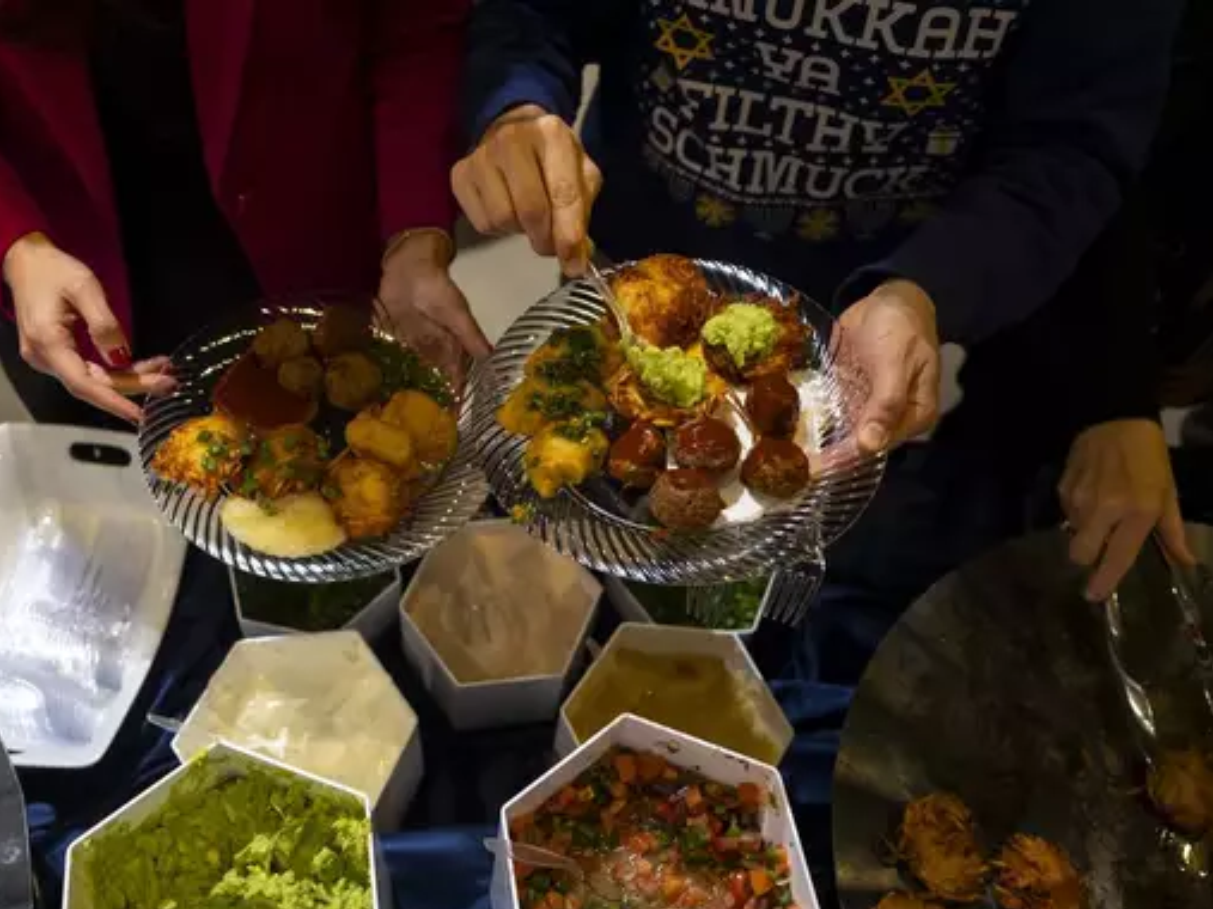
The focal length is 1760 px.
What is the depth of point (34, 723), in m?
1.188
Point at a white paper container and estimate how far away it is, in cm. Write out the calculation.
Location: (53, 589)
Opposite edges: (44, 766), (63, 426)
Apparent span = sqrt((63 - 44)**2 + (766 - 426)**2) = 341 px
Real span ~ 24.2 cm
Depth = focal length * real span / apparent span = 1760 * 24.2 / 341 = 124.9 cm
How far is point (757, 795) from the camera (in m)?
1.083
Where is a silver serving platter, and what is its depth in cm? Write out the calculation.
Location: (604, 505)
Opposite edges: (479, 434), (876, 486)
Apparent span = sqrt((876 - 479)**2 + (486 - 434)**2) = 400 px
Real span ~ 24.9 cm
Depth = focal length * real span / apparent span = 1760 * 24.9 / 400 = 109.6 cm
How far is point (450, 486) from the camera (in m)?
1.128
